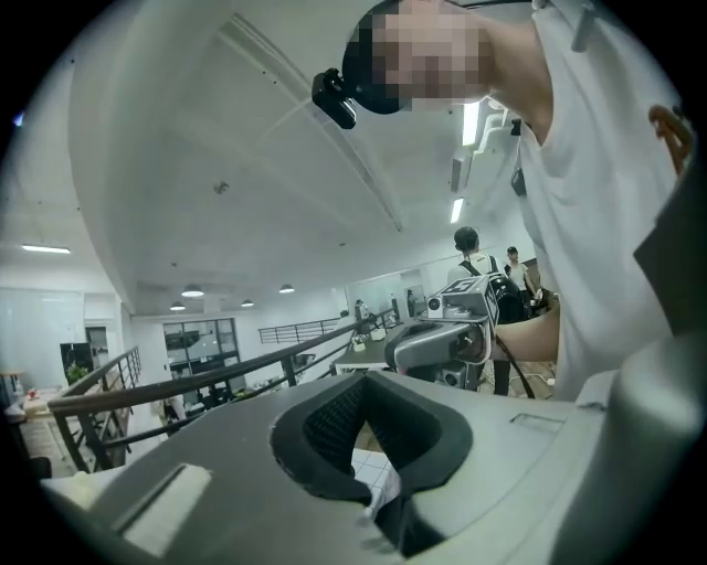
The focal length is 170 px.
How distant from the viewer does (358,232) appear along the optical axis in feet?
16.125

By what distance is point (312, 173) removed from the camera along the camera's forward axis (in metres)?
2.381

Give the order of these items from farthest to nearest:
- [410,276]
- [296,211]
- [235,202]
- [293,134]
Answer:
[410,276], [296,211], [235,202], [293,134]

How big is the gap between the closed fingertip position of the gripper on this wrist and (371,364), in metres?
1.542

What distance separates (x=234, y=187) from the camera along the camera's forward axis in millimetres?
2162

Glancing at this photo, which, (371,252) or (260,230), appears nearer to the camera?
(260,230)

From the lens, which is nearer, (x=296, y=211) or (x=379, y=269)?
(x=296, y=211)

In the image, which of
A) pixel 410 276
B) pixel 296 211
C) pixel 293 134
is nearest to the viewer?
pixel 293 134

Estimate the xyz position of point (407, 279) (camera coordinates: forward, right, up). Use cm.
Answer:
(513.8, 153.8, 17.7)

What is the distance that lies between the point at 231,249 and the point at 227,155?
2.974 meters

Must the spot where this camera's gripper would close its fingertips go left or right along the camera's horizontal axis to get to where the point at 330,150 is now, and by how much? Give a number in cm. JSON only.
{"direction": "left", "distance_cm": 39.6}

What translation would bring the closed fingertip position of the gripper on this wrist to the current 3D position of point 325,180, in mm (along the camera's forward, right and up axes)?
(2483, -573, 1873)

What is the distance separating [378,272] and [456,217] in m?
2.788

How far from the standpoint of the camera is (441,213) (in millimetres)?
4375

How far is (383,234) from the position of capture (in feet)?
17.684

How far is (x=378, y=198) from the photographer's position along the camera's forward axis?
127.15 inches

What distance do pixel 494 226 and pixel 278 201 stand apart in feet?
18.624

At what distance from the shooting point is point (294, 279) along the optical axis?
6.036 m

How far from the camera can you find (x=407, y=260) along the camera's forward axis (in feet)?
16.654

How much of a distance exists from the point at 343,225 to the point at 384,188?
5.508 ft

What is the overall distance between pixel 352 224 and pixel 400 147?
97.41 inches

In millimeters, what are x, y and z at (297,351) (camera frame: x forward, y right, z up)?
(1437, -556, -611)

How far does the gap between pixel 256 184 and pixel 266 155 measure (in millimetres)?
652

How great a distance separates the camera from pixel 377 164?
92.38 inches

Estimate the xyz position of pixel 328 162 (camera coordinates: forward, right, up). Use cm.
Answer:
(221.1, -45.0, 188.3)

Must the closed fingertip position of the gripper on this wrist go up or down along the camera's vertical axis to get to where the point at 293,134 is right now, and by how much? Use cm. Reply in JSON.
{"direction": "up", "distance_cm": 196.3}

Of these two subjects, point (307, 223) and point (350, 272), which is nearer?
point (307, 223)
